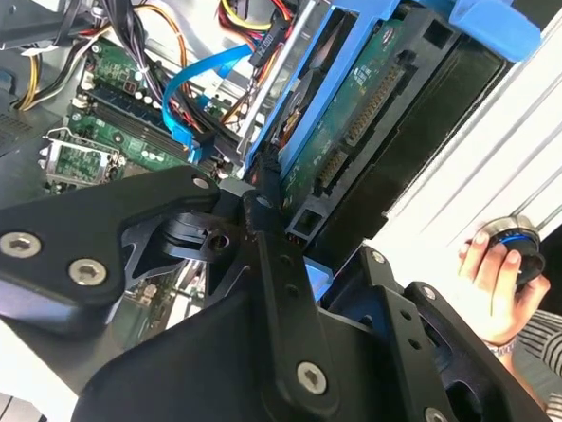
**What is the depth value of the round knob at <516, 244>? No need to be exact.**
The round knob at <516, 244> sits about 418 millimeters away.

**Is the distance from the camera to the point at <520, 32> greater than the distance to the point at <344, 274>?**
No.

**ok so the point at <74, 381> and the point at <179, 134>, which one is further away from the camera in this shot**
The point at <179, 134> is further.

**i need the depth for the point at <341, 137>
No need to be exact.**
Roughly 109 millimeters from the viewpoint.

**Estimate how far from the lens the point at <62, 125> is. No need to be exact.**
Estimated at 377 millimeters.

